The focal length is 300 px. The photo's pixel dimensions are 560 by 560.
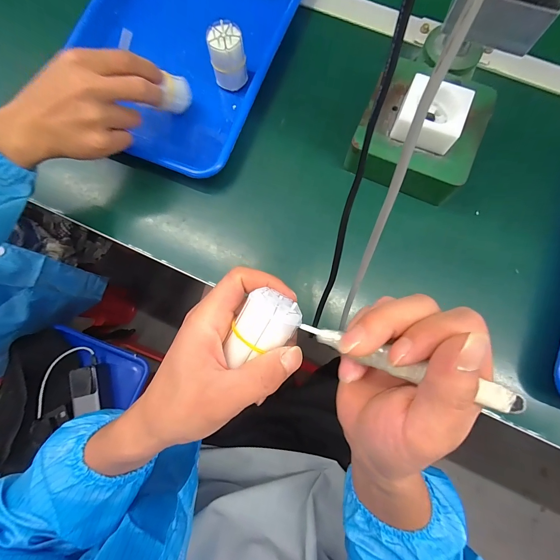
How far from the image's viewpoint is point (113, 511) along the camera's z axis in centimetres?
24.9

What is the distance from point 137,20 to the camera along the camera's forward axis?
1.329ft

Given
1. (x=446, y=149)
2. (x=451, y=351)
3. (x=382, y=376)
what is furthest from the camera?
(x=446, y=149)

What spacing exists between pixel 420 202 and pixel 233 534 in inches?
15.81

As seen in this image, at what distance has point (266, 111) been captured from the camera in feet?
1.236

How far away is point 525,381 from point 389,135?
1.005 feet

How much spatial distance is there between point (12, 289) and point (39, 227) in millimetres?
130

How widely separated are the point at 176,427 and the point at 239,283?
0.098 metres

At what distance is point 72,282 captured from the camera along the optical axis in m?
0.667

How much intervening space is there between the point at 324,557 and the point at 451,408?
0.342 meters

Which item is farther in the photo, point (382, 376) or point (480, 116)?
point (480, 116)

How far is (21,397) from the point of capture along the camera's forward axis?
60.7cm

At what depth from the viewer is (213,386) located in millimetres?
176

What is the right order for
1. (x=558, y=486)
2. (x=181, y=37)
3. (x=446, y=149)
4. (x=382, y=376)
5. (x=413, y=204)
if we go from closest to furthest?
(x=382, y=376), (x=446, y=149), (x=413, y=204), (x=181, y=37), (x=558, y=486)

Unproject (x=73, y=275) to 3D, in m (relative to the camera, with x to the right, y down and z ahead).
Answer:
(-0.462, -0.009, 0.666)

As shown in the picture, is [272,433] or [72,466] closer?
[72,466]

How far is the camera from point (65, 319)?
74.3 centimetres

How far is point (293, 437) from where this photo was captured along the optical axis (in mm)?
445

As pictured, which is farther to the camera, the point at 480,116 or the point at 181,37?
the point at 181,37

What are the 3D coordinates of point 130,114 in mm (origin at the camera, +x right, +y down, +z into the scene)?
(-149, -165, 296)

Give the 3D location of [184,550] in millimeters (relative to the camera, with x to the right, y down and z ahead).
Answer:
(-72, 202, 222)

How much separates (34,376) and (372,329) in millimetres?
733

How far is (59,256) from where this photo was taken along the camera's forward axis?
1.958 feet
